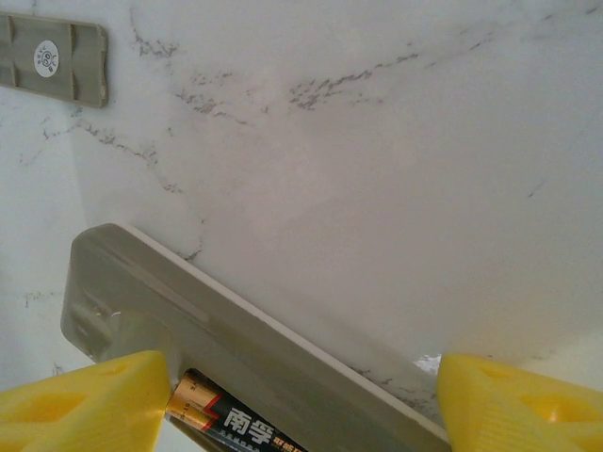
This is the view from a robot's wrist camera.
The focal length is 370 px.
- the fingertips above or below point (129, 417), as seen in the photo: above
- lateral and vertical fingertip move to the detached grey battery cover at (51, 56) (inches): left by 3, up by 3
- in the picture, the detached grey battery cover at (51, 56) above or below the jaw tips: above
